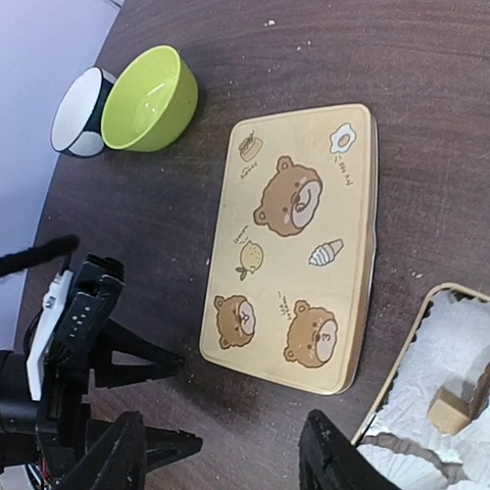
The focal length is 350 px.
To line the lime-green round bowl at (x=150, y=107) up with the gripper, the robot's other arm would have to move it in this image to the right.
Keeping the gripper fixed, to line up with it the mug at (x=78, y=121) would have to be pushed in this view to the right.
